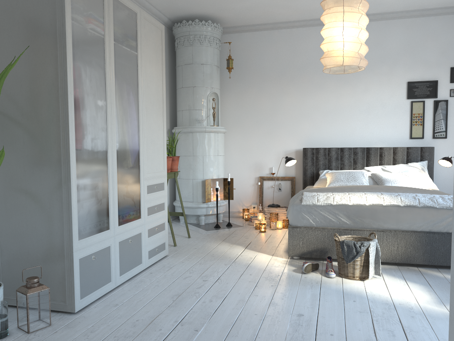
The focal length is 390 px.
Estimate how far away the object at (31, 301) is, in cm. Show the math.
Edges: (31, 276), (34, 331)
Physical span ≈ 31.8 cm
Apparent span = √((34 − 31)² + (331 − 276)²) = 55 px
Distance = focal length × physical span ÷ apparent span = 390 × 31.8 ÷ 55 = 225.5 cm
